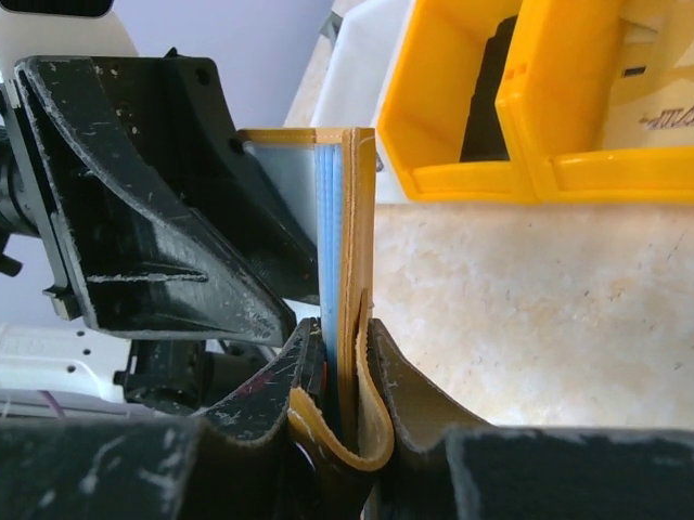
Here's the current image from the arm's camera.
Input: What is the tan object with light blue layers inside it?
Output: It looks like a leather wallet or card holder, held edge-on in the gripper.
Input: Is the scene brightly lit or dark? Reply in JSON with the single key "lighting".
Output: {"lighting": "bright"}
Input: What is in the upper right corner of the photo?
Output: Yellow plastic bins
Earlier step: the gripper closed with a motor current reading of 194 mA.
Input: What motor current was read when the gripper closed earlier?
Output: 194 mA
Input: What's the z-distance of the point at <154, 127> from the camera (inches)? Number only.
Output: 6.9
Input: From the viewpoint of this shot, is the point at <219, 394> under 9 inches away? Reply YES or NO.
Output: NO.
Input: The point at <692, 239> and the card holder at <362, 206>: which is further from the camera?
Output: point at <692, 239>
